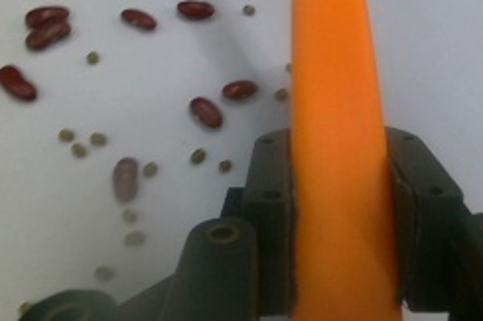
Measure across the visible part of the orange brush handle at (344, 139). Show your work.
Real size ≈ 1.9 cm
Endpoints: (292, 142), (383, 138)
Size in the image = √((383 − 292)² + (142 − 138)²) = 91 px
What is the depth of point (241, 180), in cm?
15.7
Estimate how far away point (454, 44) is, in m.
0.223
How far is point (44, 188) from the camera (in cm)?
13.9
